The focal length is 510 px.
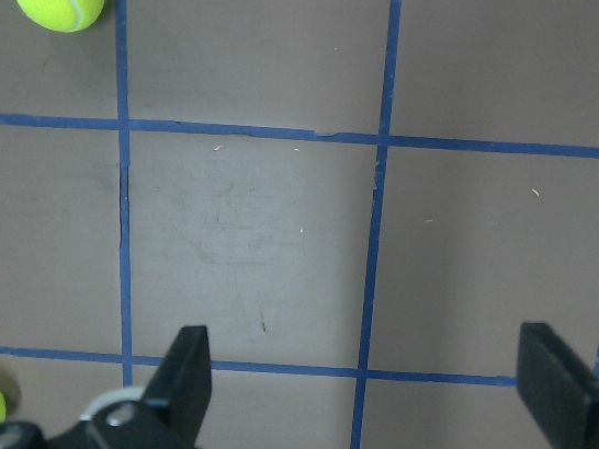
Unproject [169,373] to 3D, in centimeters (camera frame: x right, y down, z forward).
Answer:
(-2.9, 3.4, 11.7)

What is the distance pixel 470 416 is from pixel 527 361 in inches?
16.96

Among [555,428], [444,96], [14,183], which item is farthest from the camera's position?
[14,183]

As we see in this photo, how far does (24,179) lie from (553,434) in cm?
50.4

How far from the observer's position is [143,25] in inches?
18.14

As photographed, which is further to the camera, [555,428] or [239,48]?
[239,48]

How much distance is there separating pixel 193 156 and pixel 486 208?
282 millimetres

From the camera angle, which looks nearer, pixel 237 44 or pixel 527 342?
pixel 527 342

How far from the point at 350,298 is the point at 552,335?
37.7 centimetres

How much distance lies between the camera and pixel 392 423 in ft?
1.713

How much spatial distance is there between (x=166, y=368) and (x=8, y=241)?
0.463m

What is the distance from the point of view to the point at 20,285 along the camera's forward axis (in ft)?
1.691

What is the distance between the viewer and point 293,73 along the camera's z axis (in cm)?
46.2

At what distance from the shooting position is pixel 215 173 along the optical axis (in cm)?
48.4

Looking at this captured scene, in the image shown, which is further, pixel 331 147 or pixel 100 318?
pixel 100 318

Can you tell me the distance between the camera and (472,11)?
0.444 m

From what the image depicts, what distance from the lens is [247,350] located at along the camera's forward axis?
1.695 feet

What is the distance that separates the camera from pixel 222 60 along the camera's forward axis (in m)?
0.463

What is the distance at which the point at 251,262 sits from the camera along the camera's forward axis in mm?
499

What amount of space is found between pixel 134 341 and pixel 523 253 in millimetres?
395

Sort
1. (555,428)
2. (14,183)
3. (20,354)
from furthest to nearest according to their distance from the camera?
(20,354)
(14,183)
(555,428)

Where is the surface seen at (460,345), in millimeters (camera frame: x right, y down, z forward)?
(160, 121, 503)

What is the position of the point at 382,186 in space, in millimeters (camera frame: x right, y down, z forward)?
(79, -36, 478)
